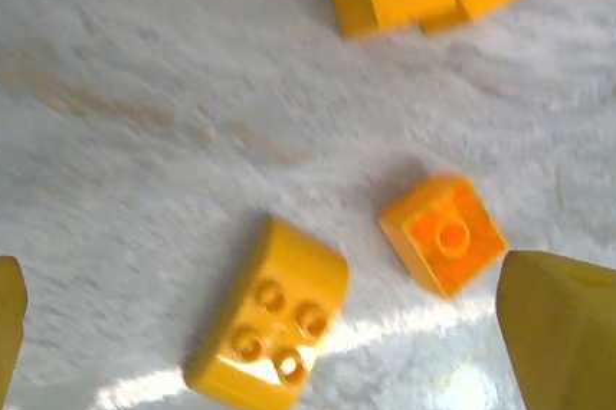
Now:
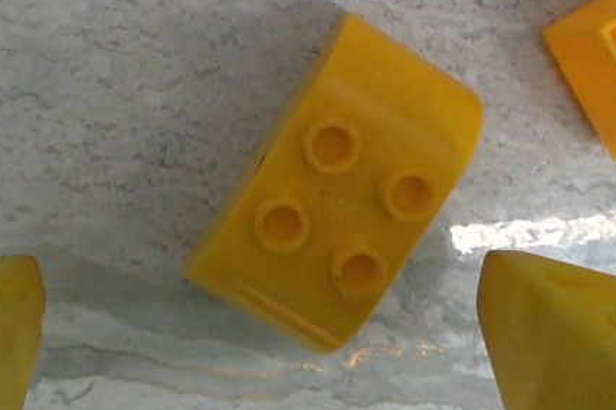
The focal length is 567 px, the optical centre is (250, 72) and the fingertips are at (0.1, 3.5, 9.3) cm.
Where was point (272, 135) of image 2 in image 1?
[233, 292]
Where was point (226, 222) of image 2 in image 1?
[210, 349]
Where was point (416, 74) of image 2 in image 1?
[312, 252]
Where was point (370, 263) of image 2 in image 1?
[296, 365]
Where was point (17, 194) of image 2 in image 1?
[78, 347]
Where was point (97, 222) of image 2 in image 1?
[129, 359]
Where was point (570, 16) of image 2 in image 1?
[390, 210]
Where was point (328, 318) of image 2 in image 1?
[273, 401]
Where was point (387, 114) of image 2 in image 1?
[299, 278]
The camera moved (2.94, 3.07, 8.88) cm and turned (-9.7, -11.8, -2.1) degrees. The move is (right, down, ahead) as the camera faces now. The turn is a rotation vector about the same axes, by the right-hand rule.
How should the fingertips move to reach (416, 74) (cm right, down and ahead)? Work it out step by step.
Same point in image 1: (312, 252)
Lens distortion: small
Without the rotation = (312, 252) rotated by (9.7, 11.8, 2.1) degrees = (425, 160)
Shift in y = 160 - 74 = 86 px
Pixels from centre = 160 - 72 = 88 px
Depth = (focal length * move down - pixels from centre * move ahead) / shift = (567 * 3.07 - 88 * 8.88) / 86 = (1740.69 - 781.44) / 86 = 959.25 / 86 = 11.2 cm
Right of the camera = (x - centre x) * depth / focal length = (416 - 250) * 11.2 / 567 = 3.3 cm
Down from the camera = (y - centre y) * depth / focal length = (74 - 72) * 11.2 / 567 = 0.0 cm
From the fingertips = (right, down, depth) - fingertips = (3.3, 0.0, 11.2) - (0.1, 3.5, 9.3) = (3.2, -3.5, 1.9) cm
Between the fingers? no
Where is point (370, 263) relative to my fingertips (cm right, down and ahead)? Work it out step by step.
Same point in image 1: (296, 365)
Lens distortion: small
Without the rotation = (296, 365) rotated by (9.7, 11.8, 2.1) degrees = (401, 263)
Shift in x = 401 - 370 = 31 px
Pixels from centre = 401 - 250 = 151 px
Depth = (focal length * move right - pixels from centre * move ahead) / shift = (567 * 2.94 - 151 * 8.88) / 31 = (1666.98 - 1340.88) / 31 = 326.1 / 31 = 10.5 cm
Right of the camera = (x - centre x) * depth / focal length = (370 - 250) * 10.5 / 567 = 2.2 cm
Down from the camera = (y - centre y) * depth / focal length = (263 - 72) * 10.5 / 567 = 3.5 cm
From the fingertips = (right, down, depth) - fingertips = (2.2, 3.5, 10.5) - (0.1, 3.5, 9.3) = (2.1, 0.0, 1.2) cm
Between the fingers? maybe
